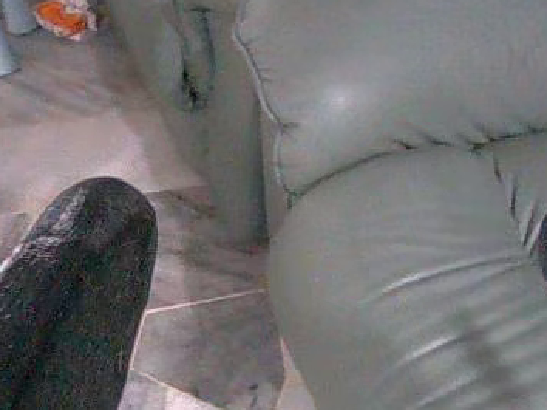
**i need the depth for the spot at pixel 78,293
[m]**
approximately 0.075 meters

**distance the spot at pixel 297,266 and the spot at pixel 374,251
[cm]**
approximately 8.4 centimeters

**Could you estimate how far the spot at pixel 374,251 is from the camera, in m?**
approximately 0.557 meters

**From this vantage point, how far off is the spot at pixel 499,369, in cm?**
approximately 46.8 centimeters

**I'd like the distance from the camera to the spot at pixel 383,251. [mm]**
approximately 554 millimeters

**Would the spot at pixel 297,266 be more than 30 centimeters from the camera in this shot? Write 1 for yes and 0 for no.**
1

